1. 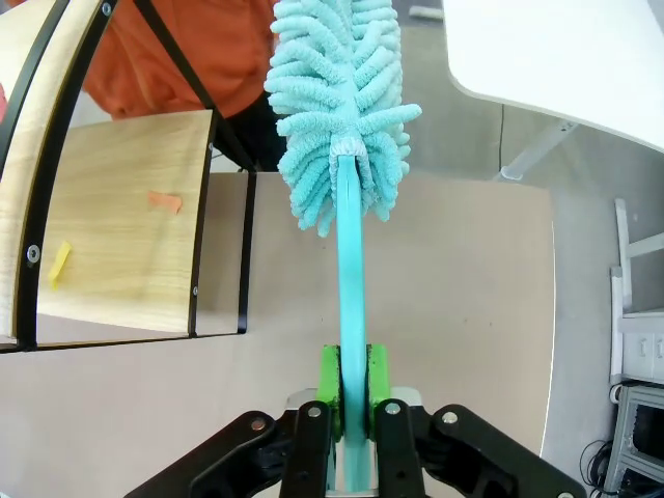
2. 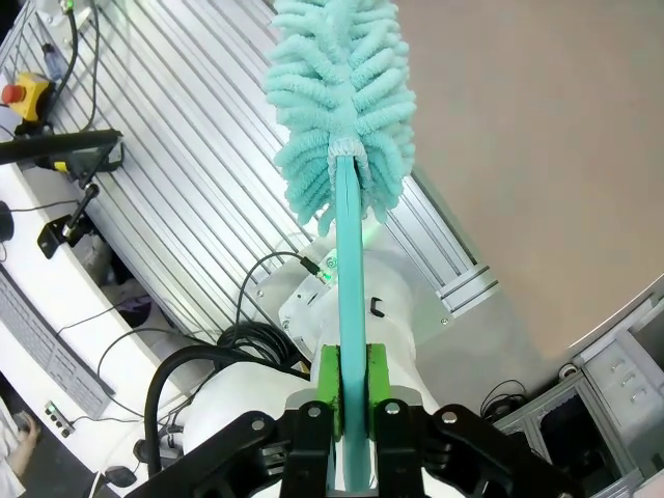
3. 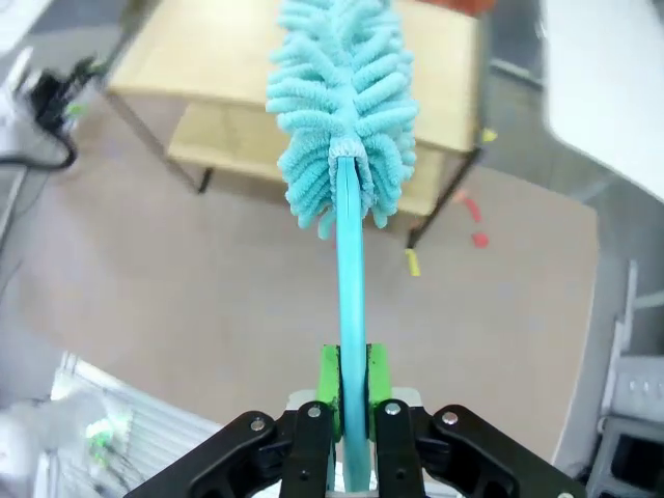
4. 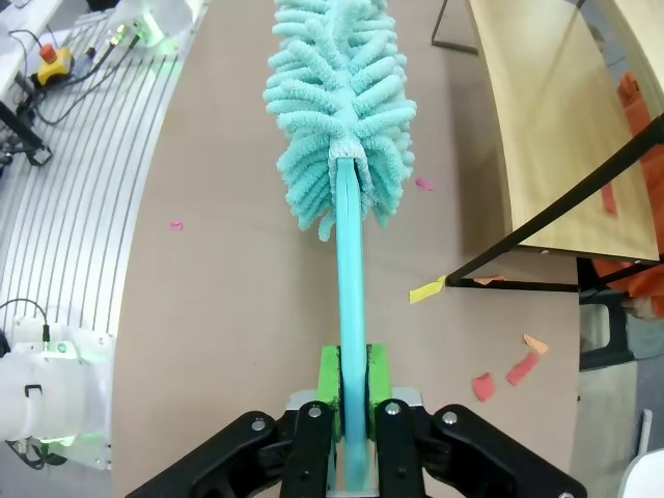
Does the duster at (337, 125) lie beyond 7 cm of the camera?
yes
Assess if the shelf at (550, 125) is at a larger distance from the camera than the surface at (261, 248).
no
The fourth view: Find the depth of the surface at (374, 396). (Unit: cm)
11.4 cm
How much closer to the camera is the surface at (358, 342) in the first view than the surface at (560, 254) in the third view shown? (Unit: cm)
46.2 cm
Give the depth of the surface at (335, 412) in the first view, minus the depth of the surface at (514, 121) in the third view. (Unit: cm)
-136.1 cm
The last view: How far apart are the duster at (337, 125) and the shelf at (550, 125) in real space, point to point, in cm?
24.7 cm
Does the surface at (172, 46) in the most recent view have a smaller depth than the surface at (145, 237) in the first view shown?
no
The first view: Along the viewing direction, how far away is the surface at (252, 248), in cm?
47.1 cm
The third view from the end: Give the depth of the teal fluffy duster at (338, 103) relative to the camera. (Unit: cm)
12.8 cm
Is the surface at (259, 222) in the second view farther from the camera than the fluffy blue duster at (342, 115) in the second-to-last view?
yes
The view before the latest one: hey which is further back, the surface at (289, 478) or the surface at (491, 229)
the surface at (491, 229)
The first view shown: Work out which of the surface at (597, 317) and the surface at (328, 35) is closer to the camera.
the surface at (328, 35)
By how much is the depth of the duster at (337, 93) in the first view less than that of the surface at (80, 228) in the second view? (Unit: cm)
43.7 cm
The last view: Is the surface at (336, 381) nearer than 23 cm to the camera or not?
yes
